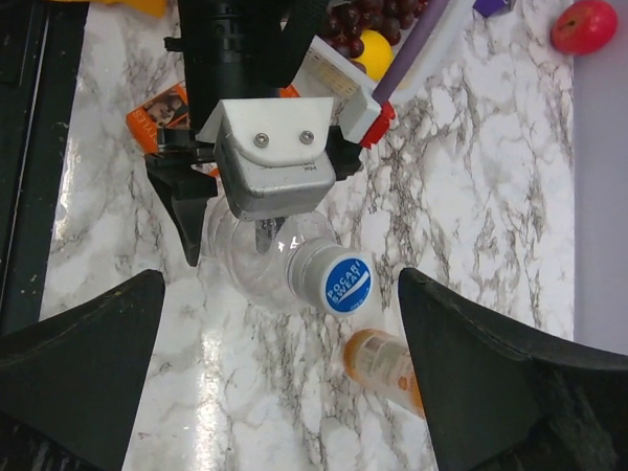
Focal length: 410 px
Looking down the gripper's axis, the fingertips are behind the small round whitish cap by 1.4 centimeters.
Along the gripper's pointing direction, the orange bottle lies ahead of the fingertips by 8.2 centimeters.
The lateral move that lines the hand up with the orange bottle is 9.0 centimeters right.
